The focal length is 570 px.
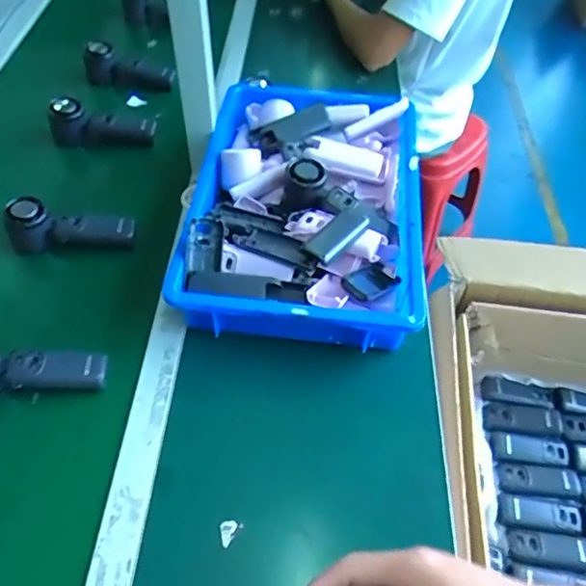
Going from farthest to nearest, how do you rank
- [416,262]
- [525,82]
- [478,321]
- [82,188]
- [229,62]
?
1. [525,82]
2. [229,62]
3. [82,188]
4. [478,321]
5. [416,262]

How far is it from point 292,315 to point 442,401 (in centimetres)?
20.1

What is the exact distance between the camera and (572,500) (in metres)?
0.742

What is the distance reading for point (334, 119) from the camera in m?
0.833

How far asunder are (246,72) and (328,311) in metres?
0.653

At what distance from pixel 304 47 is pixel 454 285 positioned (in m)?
0.713

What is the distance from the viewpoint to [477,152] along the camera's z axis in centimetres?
150.5

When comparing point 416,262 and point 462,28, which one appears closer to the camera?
point 416,262

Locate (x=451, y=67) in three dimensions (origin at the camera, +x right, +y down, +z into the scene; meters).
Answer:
(0.325, -0.461, 1.162)

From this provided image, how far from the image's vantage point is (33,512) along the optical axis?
24.06 inches

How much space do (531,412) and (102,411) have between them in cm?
59.1

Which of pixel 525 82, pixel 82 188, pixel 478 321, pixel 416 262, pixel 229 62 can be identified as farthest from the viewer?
pixel 525 82

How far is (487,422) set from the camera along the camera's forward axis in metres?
0.807

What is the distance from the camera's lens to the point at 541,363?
824mm

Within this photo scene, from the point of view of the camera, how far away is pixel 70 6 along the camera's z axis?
1449mm

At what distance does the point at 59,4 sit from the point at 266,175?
3.515 feet

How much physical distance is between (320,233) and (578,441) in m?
0.473

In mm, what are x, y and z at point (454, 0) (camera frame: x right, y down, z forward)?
(286, -519, 1005)

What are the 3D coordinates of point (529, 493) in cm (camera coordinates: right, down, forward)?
(31.2, 26.5, 74.7)

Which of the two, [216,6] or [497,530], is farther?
[216,6]

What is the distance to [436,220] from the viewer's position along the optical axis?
1.503 m

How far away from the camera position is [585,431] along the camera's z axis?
2.637ft

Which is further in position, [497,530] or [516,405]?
[516,405]
